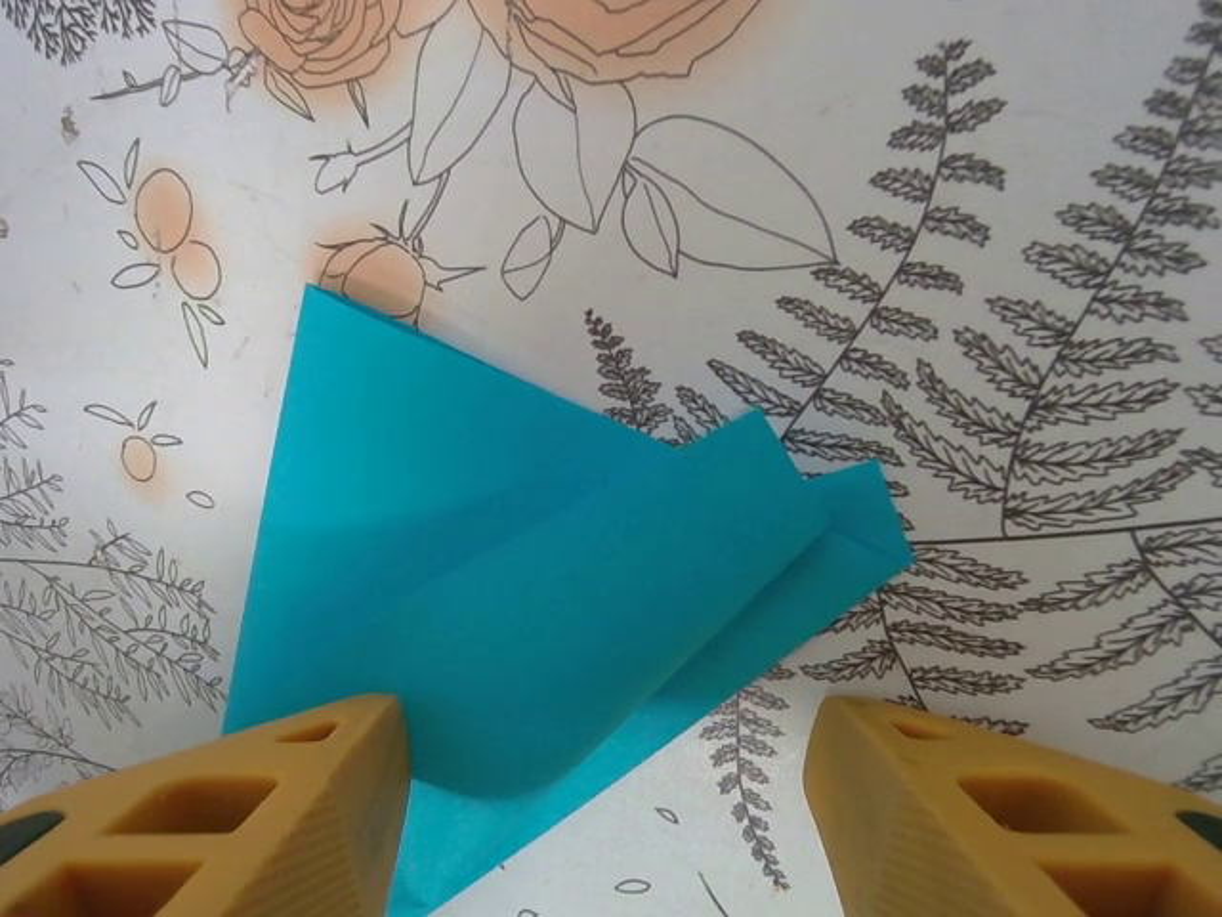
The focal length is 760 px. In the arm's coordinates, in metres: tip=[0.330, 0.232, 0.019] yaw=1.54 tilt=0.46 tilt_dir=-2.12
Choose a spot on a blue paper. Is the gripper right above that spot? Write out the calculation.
Blue paper: at (562, 583)
Going straight down, the gripper lands at: (617, 731)
Error right in the image ≈ -0.006 m
Error up in the image ≈ 0.020 m
Image right, in the arm's axes = (cos(yaw), sin(yaw)) = (cos(1.54), sin(1.54)) = (0.031, 1.000)
Image up, in the arm's axes = (-sin(yaw), cos(yaw)) = (-1.000, 0.031)
Move = error right * image right + error up * image up = -0.006 * (0.031, 1.000) + 0.020 * (-1.000, 0.031) = (-0.020, -0.005) m
Goal = tip + move = (0.330, 0.232) + (-0.020, -0.005) = (0.310, 0.227) m
Distance to move = sqrt((-0.020)^2 + (-0.005)^2) = 0.021 m
Lined up (within 0.02 m)? 0.021 >= 0.02, so no
